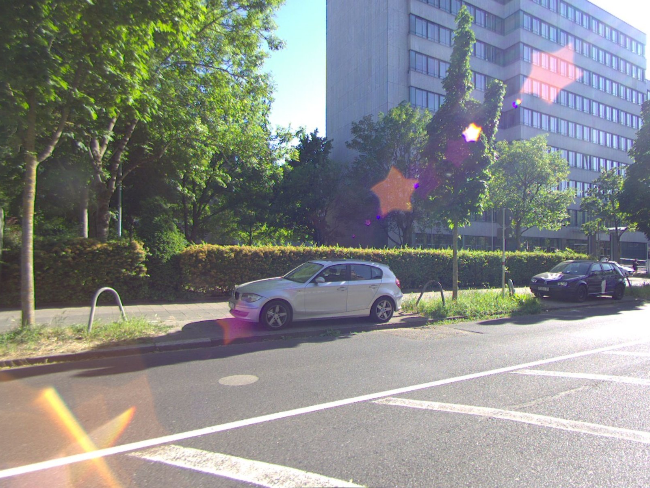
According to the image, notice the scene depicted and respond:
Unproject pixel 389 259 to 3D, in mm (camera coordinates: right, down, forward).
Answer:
(2549, 579, 15653)

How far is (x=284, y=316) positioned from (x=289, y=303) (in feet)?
0.92

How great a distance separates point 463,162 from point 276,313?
6638 mm

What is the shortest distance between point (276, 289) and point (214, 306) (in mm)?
3681

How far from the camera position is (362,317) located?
385 inches

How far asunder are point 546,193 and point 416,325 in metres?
28.6

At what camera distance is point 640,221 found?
1796 centimetres

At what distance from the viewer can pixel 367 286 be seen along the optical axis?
30.3 feet

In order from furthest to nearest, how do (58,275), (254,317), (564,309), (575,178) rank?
(575,178) → (564,309) → (58,275) → (254,317)

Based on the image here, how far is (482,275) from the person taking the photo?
60.5 ft

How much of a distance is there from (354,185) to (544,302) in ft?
65.0

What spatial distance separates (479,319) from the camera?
34.1 ft

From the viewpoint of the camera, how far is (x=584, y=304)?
529 inches

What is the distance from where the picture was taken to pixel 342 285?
8.97 m

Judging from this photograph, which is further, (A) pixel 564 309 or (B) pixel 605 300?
(B) pixel 605 300

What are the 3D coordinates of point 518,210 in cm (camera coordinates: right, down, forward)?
(1442, -237, 2935)

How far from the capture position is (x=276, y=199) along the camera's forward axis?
4560cm

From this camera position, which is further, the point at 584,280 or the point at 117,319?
the point at 584,280

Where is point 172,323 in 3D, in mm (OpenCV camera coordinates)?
(-3324, 1655, 8826)

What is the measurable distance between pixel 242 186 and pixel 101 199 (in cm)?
1119

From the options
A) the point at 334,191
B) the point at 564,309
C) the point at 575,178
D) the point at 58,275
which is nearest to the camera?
the point at 58,275

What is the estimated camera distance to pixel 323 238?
44322 millimetres

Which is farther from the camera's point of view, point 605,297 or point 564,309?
point 605,297
